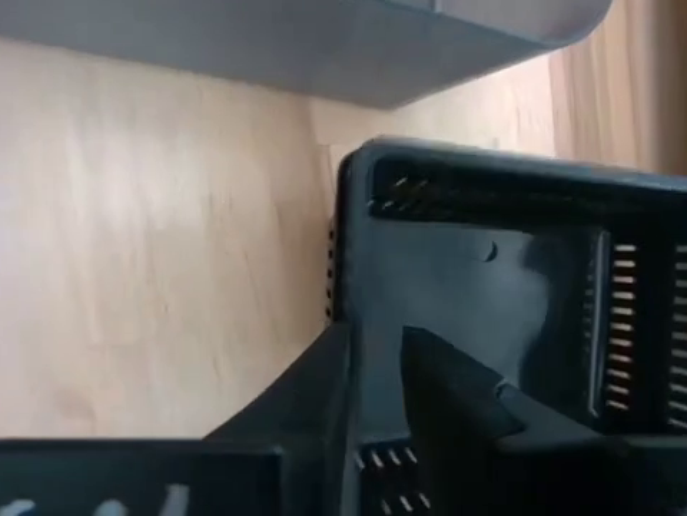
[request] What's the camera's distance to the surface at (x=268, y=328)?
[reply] about 17.3 cm
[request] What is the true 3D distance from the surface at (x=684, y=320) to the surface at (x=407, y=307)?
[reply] about 10.0 cm
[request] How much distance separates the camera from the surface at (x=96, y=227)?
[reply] about 15.5 cm
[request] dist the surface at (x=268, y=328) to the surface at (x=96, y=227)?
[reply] about 6.9 cm
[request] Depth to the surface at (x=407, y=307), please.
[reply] about 17.9 cm
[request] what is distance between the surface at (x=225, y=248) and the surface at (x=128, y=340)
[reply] about 4.6 cm
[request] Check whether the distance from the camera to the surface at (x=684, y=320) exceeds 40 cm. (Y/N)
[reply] N
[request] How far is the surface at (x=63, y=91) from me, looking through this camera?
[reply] about 15.1 cm
